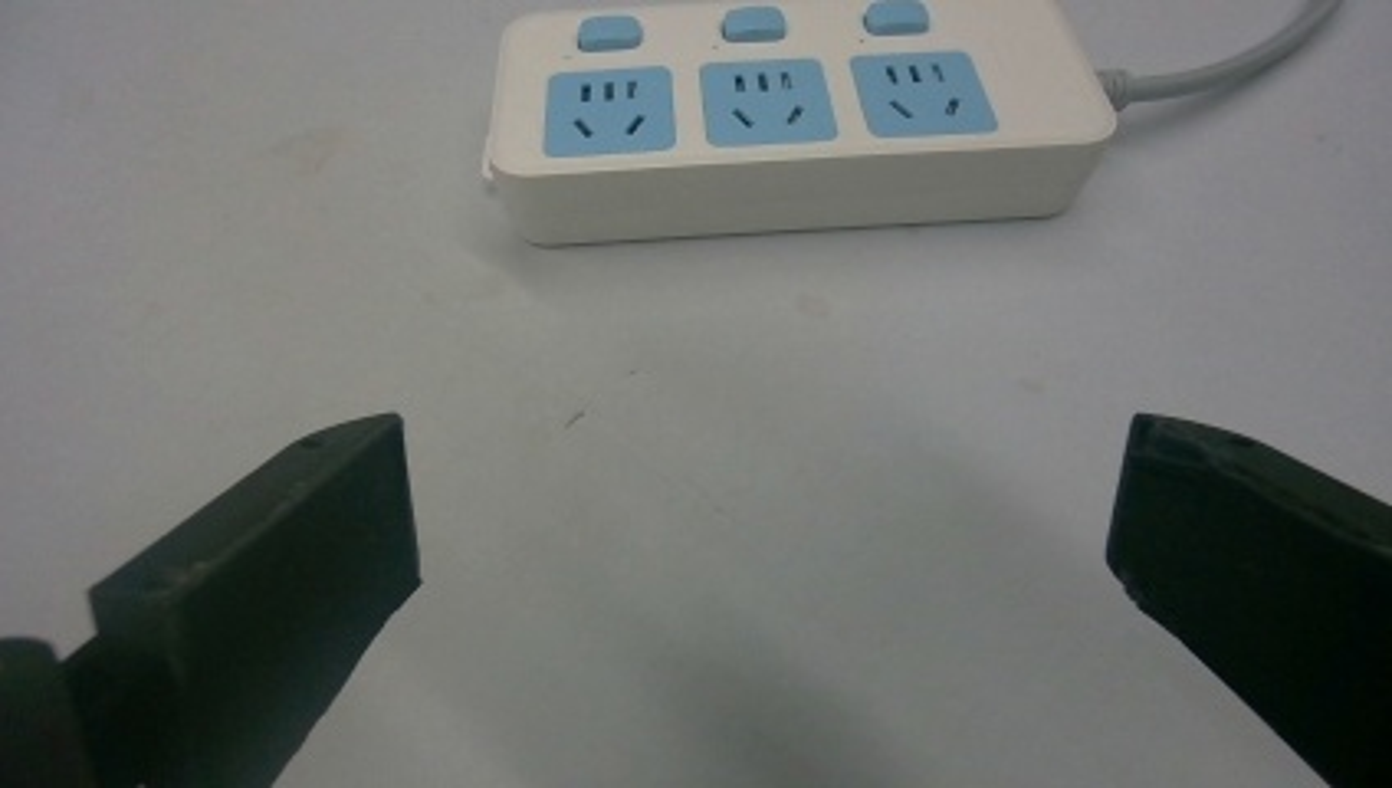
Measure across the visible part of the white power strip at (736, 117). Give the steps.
Physical span ≈ 16.3 cm
Edge pixels: (491, 131), (1104, 98)
Span in pixels = √((1104 - 491)² + (131 - 98)²) = 614 px
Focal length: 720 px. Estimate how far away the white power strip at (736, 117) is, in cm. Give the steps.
Distance from the camera = focal length · physical span / span in pixels = 720 · 16.3 / 614 = 19.1 cm
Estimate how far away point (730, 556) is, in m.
0.158
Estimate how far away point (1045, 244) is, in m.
0.201
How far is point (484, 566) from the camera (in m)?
0.158
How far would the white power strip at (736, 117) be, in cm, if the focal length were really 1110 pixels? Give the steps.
Distance from the camera = focal length · physical span / span in pixels = 1110 · 16.3 / 614 = 29.5 cm
